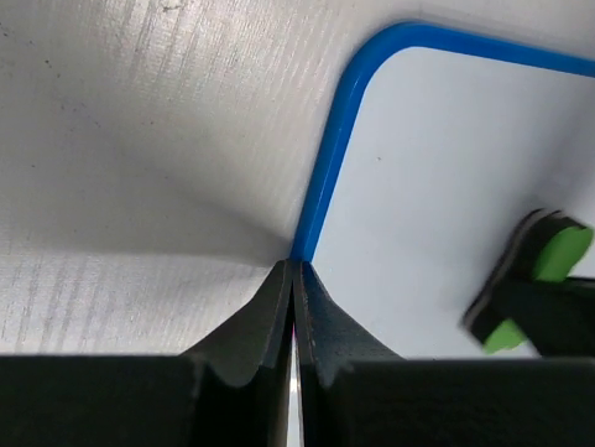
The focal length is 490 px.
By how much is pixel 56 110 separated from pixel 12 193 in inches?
0.78

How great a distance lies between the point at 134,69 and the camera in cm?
9.8

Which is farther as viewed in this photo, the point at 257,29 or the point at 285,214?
the point at 285,214

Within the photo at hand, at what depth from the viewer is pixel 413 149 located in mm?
153

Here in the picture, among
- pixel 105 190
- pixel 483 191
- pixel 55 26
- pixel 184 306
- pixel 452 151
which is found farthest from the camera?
pixel 483 191

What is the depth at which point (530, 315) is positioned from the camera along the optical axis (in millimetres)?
208

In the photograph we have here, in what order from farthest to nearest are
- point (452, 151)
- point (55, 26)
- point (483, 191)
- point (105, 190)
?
point (483, 191)
point (452, 151)
point (105, 190)
point (55, 26)

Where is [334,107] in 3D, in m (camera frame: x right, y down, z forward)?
(0.010, -0.031, 0.128)

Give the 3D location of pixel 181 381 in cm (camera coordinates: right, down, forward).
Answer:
(-0.8, 1.1, 3.3)

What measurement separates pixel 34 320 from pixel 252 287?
60 mm

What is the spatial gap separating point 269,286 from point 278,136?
0.038 metres

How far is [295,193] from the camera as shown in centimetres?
13.8

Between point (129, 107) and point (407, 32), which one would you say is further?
point (407, 32)

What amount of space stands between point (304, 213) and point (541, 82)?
0.099 meters

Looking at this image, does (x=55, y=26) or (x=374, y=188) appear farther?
(x=374, y=188)

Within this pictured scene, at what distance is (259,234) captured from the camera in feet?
0.457

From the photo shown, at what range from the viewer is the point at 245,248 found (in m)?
0.139

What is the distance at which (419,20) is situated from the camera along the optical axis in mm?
128

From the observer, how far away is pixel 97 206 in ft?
0.360

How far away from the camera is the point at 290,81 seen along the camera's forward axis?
0.386 ft

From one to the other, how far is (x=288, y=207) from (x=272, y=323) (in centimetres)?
5.2

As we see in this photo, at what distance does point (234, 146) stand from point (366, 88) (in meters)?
0.040

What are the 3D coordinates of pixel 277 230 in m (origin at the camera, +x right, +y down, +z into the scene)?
(-0.006, 0.002, 0.142)
